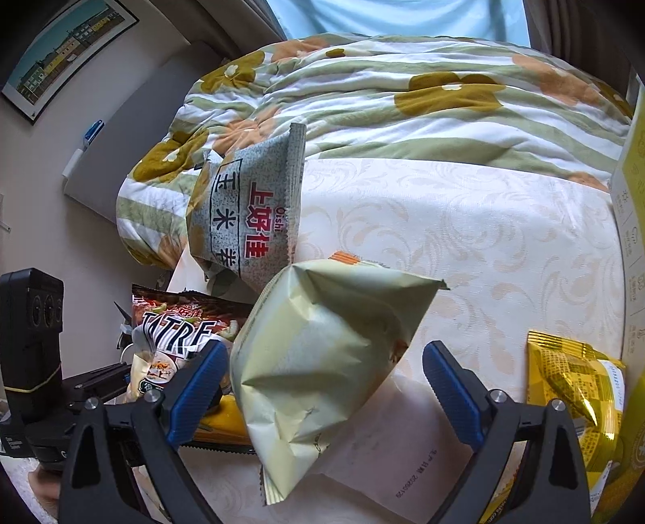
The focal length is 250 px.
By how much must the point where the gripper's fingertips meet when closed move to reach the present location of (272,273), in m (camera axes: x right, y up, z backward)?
(-0.031, 0.037, -0.014)

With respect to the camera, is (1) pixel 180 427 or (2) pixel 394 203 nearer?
(1) pixel 180 427

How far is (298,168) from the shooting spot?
0.14 meters

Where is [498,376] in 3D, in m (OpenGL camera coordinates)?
(0.095, -0.055, -0.102)

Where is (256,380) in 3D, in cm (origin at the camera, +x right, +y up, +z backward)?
(-2.4, -3.8, -8.0)

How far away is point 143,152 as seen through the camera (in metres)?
0.75

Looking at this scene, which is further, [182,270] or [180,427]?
[182,270]

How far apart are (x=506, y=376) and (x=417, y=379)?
5.3 centimetres

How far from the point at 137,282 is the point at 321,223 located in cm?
116.1

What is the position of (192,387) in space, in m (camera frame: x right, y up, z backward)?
(-0.048, -0.042, -0.075)

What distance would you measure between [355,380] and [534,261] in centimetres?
13.1

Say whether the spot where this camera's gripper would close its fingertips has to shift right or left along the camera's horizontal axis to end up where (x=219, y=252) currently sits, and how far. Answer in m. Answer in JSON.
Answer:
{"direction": "left", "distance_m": 0.062}

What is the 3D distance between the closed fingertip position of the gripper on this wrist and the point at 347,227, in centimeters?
8.4

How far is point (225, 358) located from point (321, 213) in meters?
0.12

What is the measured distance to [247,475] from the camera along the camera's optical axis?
13.4 cm

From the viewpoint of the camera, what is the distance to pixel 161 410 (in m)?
0.06

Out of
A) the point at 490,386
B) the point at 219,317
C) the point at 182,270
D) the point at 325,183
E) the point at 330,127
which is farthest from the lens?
the point at 330,127

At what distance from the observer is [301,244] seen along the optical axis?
182 mm

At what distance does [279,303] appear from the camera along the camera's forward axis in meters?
0.09

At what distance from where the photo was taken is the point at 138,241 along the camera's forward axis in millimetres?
682

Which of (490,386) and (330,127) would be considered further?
(330,127)

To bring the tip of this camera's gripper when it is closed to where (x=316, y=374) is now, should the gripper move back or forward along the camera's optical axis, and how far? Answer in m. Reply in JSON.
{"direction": "back", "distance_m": 0.045}

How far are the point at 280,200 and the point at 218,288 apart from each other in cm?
11.0

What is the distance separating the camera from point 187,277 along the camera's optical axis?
232 mm

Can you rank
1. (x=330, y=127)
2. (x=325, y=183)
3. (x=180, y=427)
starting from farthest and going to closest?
(x=330, y=127)
(x=325, y=183)
(x=180, y=427)

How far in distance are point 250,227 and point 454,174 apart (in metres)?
0.15

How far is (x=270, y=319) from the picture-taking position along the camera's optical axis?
0.09 meters
